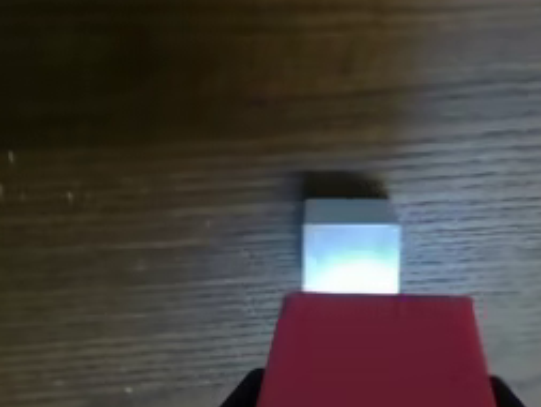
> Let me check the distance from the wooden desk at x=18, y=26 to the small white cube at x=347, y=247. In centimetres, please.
Straight line: 11.3 cm.
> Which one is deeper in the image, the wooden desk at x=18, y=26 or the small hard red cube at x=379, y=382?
the wooden desk
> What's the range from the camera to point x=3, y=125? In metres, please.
Depth: 0.213 m.
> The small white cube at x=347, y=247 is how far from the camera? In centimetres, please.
That's 19.5 cm.
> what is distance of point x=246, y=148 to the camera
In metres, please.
It's about 0.210 m away.
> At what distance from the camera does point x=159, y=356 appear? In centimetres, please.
Its depth is about 22.8 cm.
